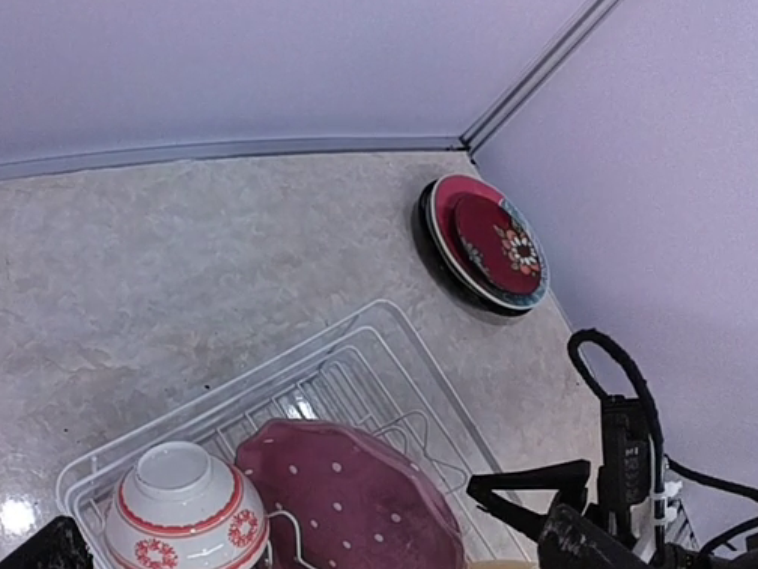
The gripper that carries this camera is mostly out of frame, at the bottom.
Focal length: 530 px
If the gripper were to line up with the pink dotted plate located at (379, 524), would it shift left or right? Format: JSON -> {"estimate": "right"}
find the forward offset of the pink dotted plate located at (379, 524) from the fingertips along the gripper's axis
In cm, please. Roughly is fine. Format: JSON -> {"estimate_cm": 14}
